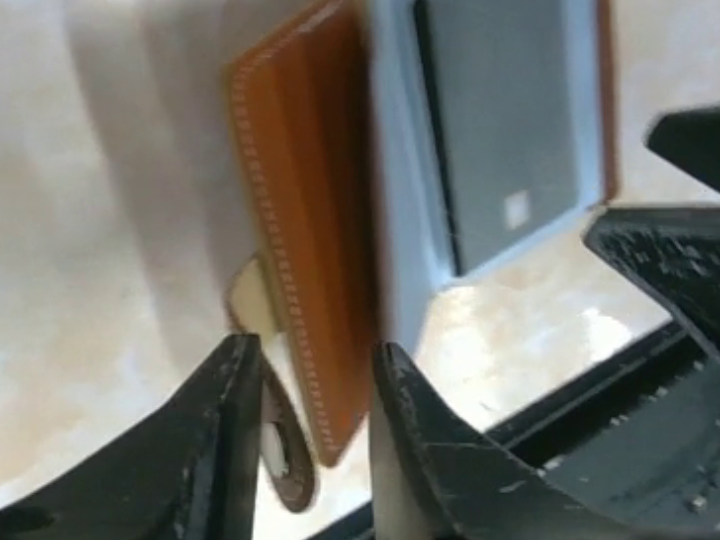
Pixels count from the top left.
Along the viewing direction, how far away is the spot at pixel <190, 190>? Give it in millimeters. No need to be exact. Just the number.
206

In terms of distance from the camera, does the spot at pixel <546, 404> exceed the spot at pixel <62, 169>?
yes

Tell me if the spot at pixel <683, 392> is nearer to the camera than 200 millimetres.
no

In this image, which is closer: the spot at pixel <578, 353> or the spot at pixel <442, 353>?
spot at pixel <442, 353>

